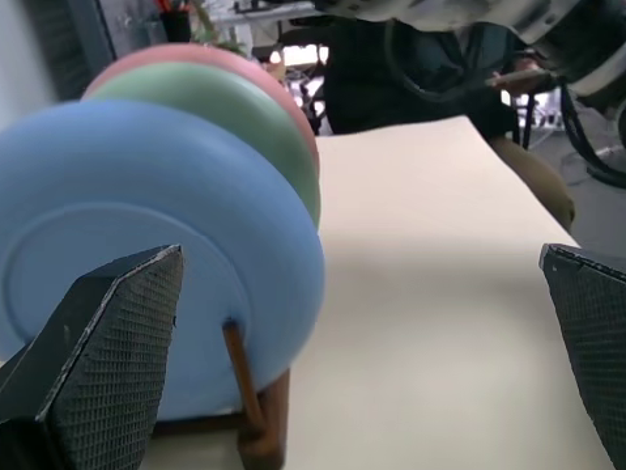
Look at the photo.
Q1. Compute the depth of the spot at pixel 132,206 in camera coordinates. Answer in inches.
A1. 8.4 in

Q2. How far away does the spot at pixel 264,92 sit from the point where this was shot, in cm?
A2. 33.6 cm

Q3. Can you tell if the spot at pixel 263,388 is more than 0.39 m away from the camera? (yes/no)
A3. No

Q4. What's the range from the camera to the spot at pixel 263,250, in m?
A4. 0.227 m

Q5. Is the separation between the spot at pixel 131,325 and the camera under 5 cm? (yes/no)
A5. No

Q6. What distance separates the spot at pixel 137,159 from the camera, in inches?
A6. 8.1 in

